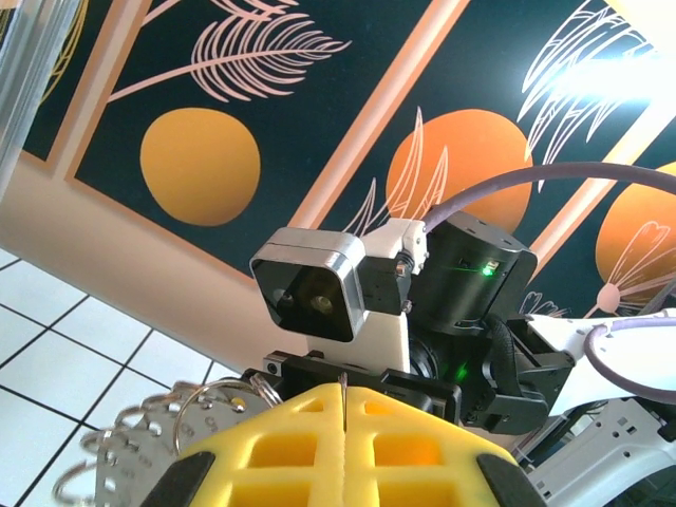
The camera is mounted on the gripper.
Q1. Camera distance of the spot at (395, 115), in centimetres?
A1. I'd estimate 60.5 cm.

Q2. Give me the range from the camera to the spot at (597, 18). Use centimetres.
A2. Depth: 56.5 cm.

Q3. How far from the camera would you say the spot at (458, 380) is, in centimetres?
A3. Estimated at 27.3 cm.

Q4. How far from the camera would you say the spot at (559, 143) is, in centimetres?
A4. Roughly 62.5 cm from the viewpoint.

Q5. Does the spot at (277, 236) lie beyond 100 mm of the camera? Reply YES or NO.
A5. YES

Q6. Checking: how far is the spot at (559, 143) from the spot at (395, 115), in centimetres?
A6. About 25.3 cm, straight-line.

